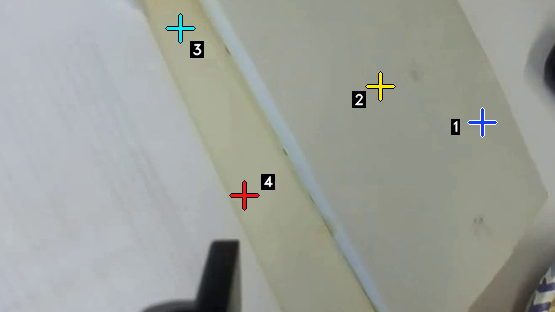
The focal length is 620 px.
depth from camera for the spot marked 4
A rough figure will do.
29cm or so.
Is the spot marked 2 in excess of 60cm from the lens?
no
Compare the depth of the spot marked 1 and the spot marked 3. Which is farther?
The spot marked 1 lies farther out.
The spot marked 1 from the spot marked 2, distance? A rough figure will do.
They're about 8cm apart.
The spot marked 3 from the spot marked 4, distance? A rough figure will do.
About 8cm.
